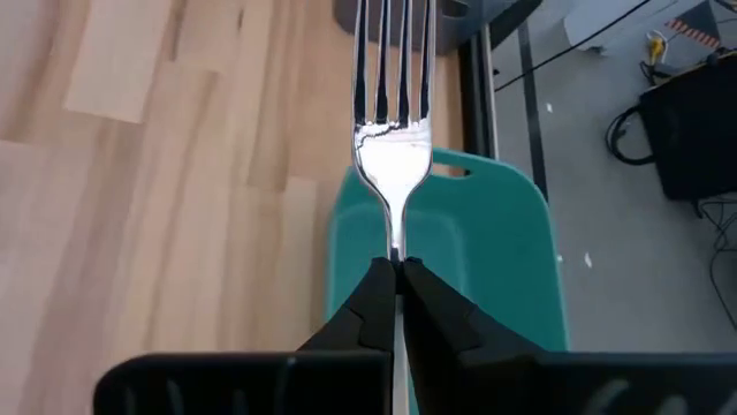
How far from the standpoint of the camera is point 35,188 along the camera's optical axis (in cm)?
20.7

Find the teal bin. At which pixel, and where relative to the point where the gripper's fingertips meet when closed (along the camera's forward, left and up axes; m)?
(506, 265), offset (0.157, -0.089, -0.022)

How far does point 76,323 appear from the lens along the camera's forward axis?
19.8cm

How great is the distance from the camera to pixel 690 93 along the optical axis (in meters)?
1.69

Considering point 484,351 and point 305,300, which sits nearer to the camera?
point 484,351

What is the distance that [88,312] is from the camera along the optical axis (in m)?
0.20

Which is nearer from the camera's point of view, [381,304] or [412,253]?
[381,304]

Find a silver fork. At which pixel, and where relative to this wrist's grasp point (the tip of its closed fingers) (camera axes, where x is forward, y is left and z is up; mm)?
(394, 159), offset (4, 2, 33)

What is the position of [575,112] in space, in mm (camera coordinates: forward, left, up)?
(1733, -973, 452)

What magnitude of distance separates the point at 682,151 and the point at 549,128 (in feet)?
2.27

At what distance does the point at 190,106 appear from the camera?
0.25 metres

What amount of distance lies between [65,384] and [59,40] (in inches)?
7.95

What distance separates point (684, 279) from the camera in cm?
172.7

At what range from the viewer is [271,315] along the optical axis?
238 millimetres

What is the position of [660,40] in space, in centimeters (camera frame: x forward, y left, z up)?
(215.9, -171.4, 98.1)

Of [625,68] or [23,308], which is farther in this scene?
[625,68]

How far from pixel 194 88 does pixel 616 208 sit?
1.88m

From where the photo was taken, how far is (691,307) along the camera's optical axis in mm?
1696

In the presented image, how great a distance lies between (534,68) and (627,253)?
90.4cm
